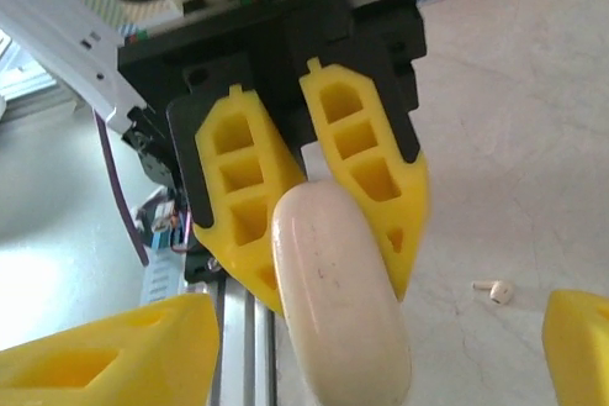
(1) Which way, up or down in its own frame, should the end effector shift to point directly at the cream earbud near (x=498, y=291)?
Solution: down
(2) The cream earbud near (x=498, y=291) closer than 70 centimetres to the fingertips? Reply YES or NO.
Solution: YES
